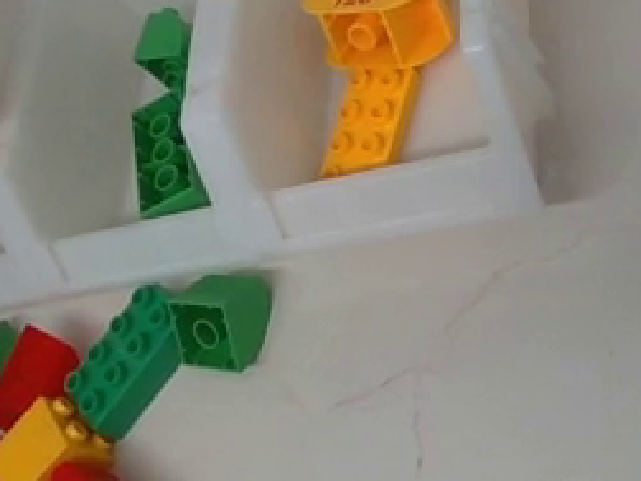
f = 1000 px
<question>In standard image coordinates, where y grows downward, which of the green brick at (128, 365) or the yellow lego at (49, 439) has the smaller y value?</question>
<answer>the green brick</answer>
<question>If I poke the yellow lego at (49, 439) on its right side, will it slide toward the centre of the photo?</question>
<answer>no</answer>
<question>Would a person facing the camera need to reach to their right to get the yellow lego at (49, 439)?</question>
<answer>yes</answer>
